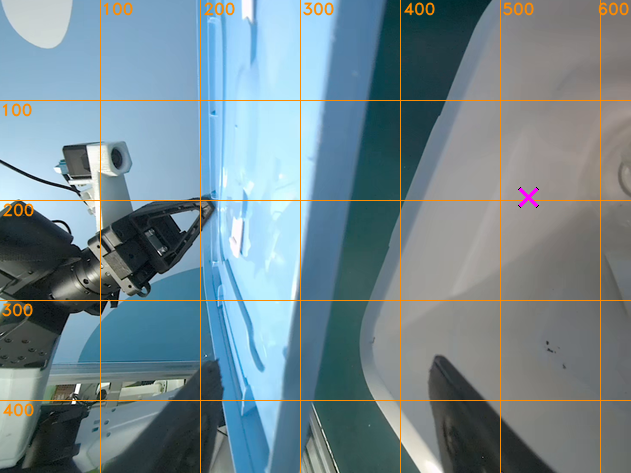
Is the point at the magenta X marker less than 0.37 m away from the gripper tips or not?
Yes.
